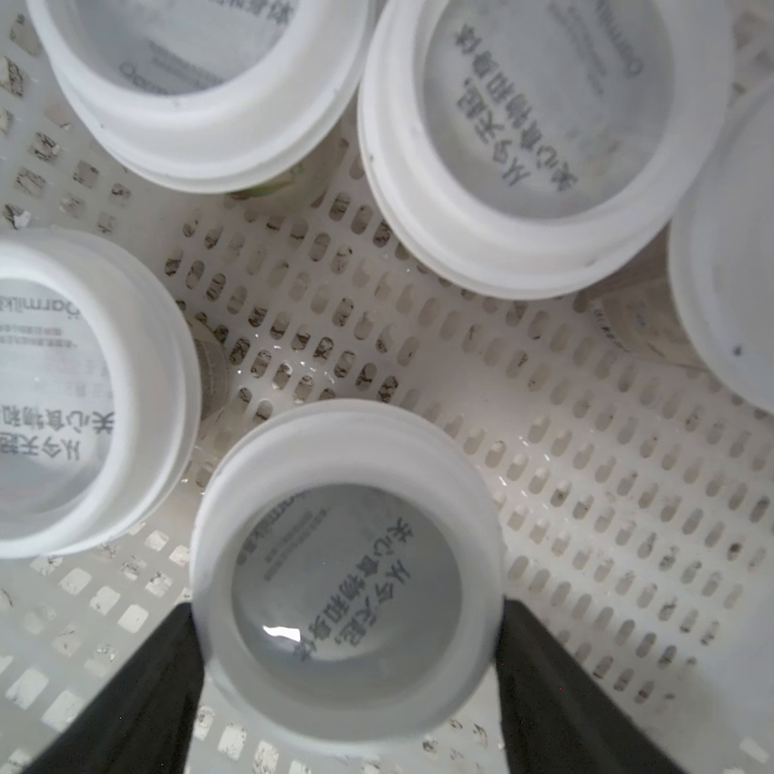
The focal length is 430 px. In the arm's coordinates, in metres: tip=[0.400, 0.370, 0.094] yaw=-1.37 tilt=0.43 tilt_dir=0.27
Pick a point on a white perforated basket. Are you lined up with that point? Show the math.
White perforated basket: at (736, 573)
Going straight down, the gripper lands at: (340, 631)
Error right in the image ≈ 0.151 m
Error up in the image ≈ -0.019 m, ignoring height (the point only appears above the landing spot because of the viewpoint)
Image right, in the arm's axes = (cos(yaw), sin(yaw)) = (cos(-1.37), sin(-1.37)) = (0.199, -0.980)
Image up, in the arm's axes = (-sin(yaw), cos(yaw)) = (0.980, 0.199)
Move = error right · image right + error up · image up = 0.151 · (0.199, -0.980) + (-0.019) · (0.980, 0.199) = (0.011, -0.152) m
New position = tip + move = (0.400, 0.370) + (0.011, -0.152) = (0.411, 0.218) m
Distance to move = √(0.011² + (-0.152)²) = 0.152 m
Lined up (within 0.02 m)? 0.152 ≥ 0.02, so no
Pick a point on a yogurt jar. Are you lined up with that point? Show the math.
Yogurt jar: at (39, 382)
Going straight down, the gripper lands at: (340, 631)
Error right in the image ≈ -0.069 m
Error up in the image ≈ 0.050 m
Image right, in the arm's axes = (cos(yaw), sin(yaw)) = (cos(-1.37), sin(-1.37)) = (0.199, -0.980)
Image up, in the arm's axes = (-sin(yaw), cos(yaw)) = (0.980, 0.199)
Move = error right · image right + error up · image up = -0.069 · (0.199, -0.980) + 0.050 · (0.980, 0.199) = (0.035, 0.078) m
New position = tip + move = (0.400, 0.370) + (0.035, 0.078) = (0.435, 0.448) m
Distance to move = √(0.035² + 0.078²) = 0.085 m
Lined up (within 0.02 m)? 0.085 ≥ 0.02, so no
